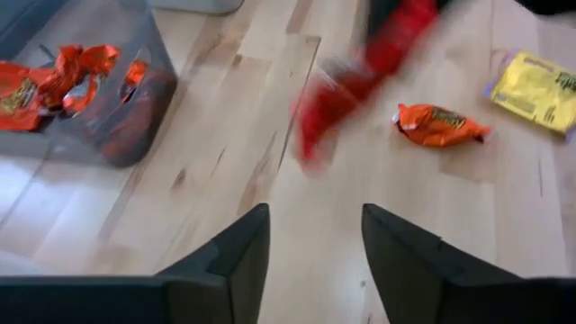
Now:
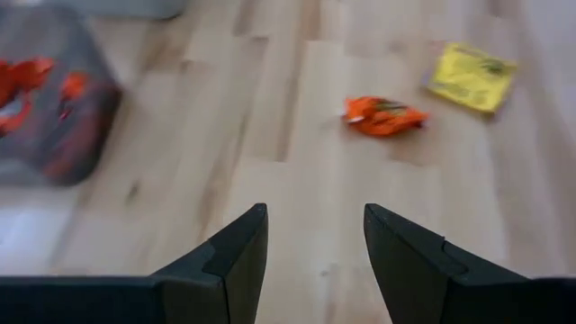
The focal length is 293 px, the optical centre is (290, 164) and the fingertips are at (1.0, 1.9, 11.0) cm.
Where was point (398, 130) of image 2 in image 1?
[454, 142]
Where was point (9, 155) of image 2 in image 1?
[72, 134]
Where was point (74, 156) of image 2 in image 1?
[129, 139]
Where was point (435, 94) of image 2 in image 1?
[499, 107]
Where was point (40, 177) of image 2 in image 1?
[97, 156]
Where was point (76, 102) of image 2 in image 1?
[136, 88]
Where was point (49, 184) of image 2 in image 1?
[105, 163]
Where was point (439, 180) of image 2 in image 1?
[496, 198]
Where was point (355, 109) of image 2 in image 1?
[409, 116]
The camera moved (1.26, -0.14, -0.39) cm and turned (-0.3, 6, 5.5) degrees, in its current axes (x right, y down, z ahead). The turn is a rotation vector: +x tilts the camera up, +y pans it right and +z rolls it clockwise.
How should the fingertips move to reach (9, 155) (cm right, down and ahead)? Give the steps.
In image 1: (72, 134)
Lens distortion: small
Without the rotation = (72, 134) rotated by (0.3, -6, -5.5) degrees = (18, 154)
Disparity in x = 18 − 9 = 9 px, too small to triangulate
Depth by eye ≈ 19.7 cm
Right of the camera ≈ -19.2 cm
Down from the camera ≈ -0.7 cm
Offset = (right, down, depth) − fingertips = (-19.2, -0.7, 19.7) − (1.0, 1.9, 11.0) = (-20.2, -2.6, 8.7) cm
Between the fingers? no
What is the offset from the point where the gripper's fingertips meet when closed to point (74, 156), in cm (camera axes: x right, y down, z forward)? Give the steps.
In image 1: (129, 139)
Lens distortion: small, but the point shifts too little to triangulate reliably
Depth by eye ≈ 23.8 cm
Right of the camera ≈ -17.8 cm
Down from the camera ≈ -0.7 cm
Offset = (right, down, depth) − fingertips = (-17.8, -0.7, 23.8) − (1.0, 1.9, 11.0) = (-18.8, -2.6, 12.8) cm
Between the fingers? no
